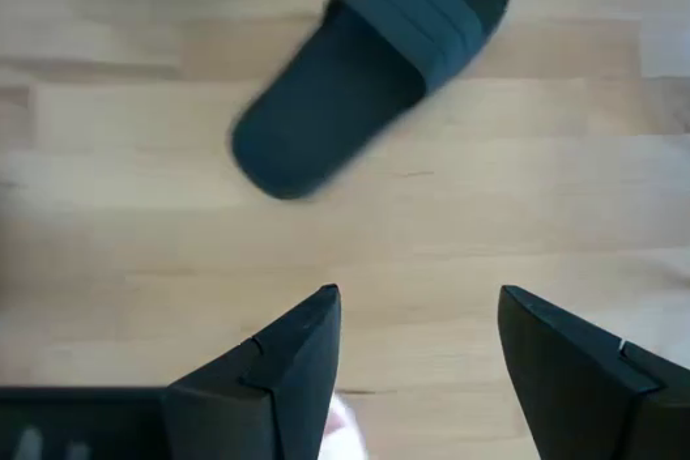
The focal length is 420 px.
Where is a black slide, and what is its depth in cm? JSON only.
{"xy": [396, 41], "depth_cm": 26.9}
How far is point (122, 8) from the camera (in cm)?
30.9
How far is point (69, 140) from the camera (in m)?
0.303
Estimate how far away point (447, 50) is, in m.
0.280
